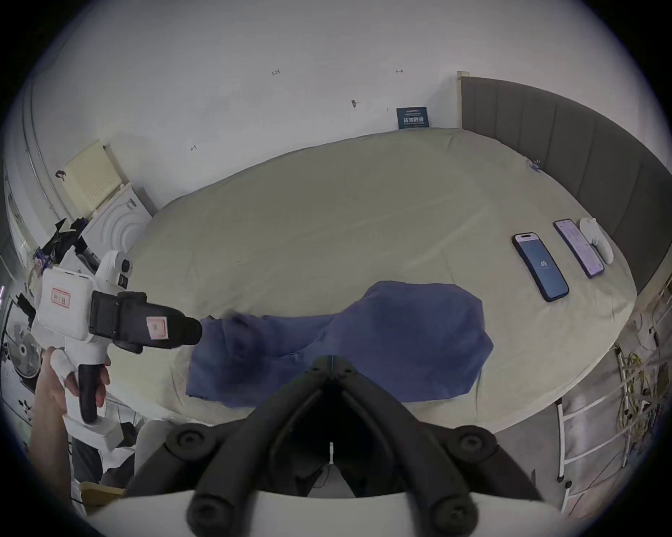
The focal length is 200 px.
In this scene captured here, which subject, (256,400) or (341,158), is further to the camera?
(341,158)

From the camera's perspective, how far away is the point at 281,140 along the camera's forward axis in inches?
37.83

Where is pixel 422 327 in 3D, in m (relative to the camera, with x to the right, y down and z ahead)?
(0.092, 0.063, 0.199)

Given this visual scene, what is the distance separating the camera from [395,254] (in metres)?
0.344

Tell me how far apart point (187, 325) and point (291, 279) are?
212 millimetres

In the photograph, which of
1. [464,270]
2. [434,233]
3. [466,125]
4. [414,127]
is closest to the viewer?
[464,270]

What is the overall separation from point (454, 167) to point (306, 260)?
0.508 metres

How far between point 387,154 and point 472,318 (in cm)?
65.1

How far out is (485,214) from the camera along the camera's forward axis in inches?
13.79

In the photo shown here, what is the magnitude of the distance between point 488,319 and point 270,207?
0.580 metres

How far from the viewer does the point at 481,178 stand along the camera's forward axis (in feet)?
1.402

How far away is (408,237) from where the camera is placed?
0.361 m

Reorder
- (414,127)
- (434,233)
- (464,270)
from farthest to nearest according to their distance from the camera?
(414,127)
(434,233)
(464,270)

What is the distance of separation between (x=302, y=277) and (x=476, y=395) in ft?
1.060

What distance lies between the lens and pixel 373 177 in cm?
54.3

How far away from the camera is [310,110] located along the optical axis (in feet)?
2.794

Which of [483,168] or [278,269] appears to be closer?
[278,269]

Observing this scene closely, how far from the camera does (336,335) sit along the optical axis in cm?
22.6

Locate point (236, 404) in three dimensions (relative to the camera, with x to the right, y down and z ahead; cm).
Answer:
(-13.8, 18.9, 22.2)

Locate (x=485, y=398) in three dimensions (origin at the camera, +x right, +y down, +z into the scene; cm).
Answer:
(18.4, 16.1, 17.3)

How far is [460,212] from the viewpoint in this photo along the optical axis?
1.219 ft

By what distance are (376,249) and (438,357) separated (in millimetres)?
221

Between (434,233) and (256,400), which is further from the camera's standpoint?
(434,233)
